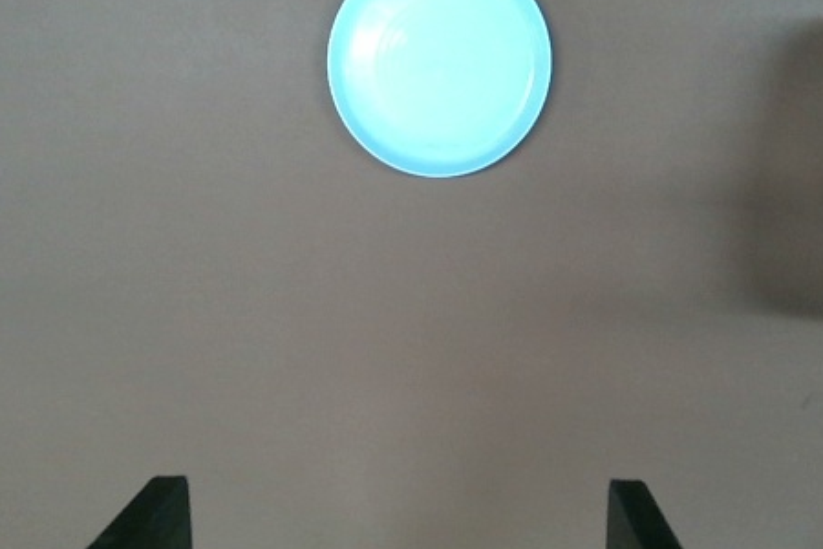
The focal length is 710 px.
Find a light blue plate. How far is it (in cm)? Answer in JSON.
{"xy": [439, 50], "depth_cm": 59.6}
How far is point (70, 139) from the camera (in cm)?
63.1
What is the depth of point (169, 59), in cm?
61.2
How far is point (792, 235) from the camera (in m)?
0.62
